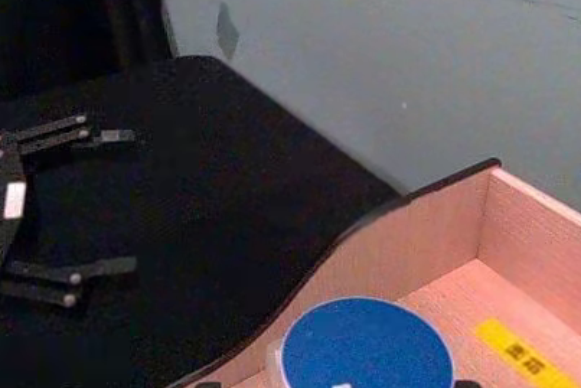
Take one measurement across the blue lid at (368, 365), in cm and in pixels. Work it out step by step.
True size: about 4.6 cm
Edges: (281, 365), (451, 365)
Apparent size = 451 - 281 = 170 px
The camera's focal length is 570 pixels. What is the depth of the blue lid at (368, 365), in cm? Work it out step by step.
Distance = focal length * true size / apparent size = 570 * 4.6 / 170 = 15.4 cm
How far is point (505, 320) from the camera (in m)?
0.257
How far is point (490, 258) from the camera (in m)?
0.281
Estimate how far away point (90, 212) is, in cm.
49.0
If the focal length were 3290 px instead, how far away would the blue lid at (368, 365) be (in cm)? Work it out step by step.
Distance = focal length * true size / apparent size = 3290 * 4.6 / 170 = 89.0 cm
